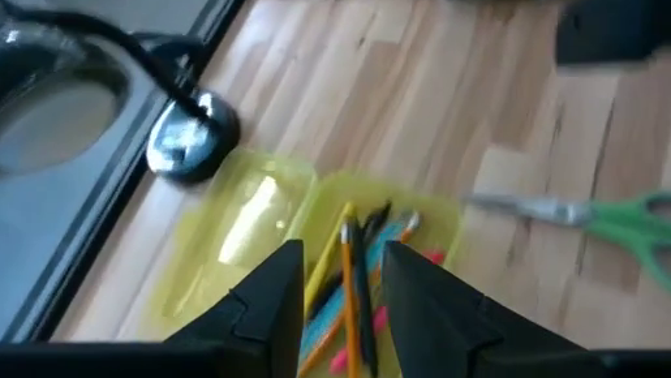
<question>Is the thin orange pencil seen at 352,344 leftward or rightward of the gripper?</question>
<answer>right</answer>
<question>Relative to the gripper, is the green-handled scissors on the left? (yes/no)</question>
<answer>No.</answer>
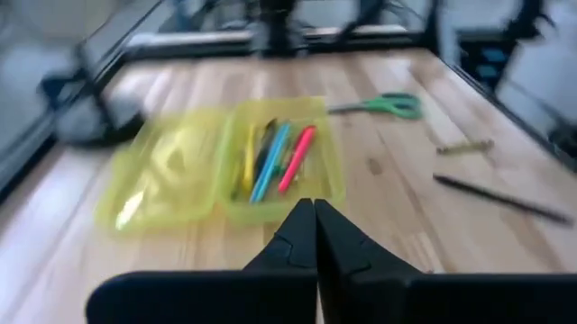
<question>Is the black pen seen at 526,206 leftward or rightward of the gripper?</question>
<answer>right</answer>
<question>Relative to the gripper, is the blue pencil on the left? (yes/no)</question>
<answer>Yes.</answer>
